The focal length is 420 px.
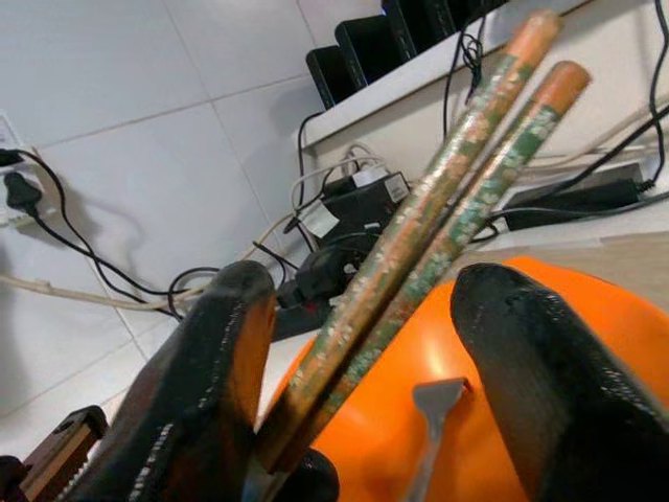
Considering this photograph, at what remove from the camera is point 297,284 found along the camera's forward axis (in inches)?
19.95

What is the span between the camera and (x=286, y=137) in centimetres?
78.2

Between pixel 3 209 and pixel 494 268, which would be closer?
pixel 494 268

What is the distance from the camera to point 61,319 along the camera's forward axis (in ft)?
1.78

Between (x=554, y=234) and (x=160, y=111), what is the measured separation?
0.58 metres

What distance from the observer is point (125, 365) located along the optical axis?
586 millimetres

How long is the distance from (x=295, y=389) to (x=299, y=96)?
2.602 ft

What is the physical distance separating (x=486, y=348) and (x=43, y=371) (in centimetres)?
60.7

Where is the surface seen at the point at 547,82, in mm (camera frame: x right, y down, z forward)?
(38, -29, 75)

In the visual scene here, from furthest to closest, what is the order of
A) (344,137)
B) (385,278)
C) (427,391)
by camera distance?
(344,137) > (427,391) > (385,278)

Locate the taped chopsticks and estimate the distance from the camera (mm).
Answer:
(439, 221), 77 mm

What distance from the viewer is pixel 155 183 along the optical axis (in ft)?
2.09

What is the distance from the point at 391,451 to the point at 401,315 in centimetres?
17.4

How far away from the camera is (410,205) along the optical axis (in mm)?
77

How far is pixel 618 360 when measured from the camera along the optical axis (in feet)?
0.21

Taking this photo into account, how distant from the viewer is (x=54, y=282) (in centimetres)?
54.4

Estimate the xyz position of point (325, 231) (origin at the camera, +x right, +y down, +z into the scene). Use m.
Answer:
(-0.014, -0.022, 0.616)
